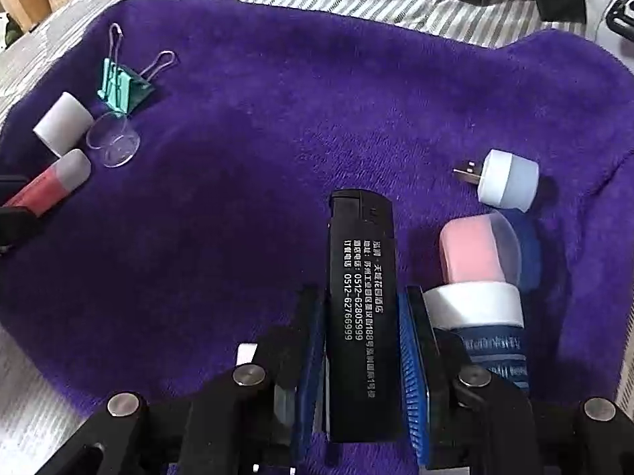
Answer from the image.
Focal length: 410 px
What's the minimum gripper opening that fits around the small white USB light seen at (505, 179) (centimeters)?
2.3 centimeters
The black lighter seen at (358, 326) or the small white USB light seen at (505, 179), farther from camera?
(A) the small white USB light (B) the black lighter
A
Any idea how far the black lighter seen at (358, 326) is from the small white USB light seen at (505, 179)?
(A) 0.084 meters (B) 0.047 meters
A
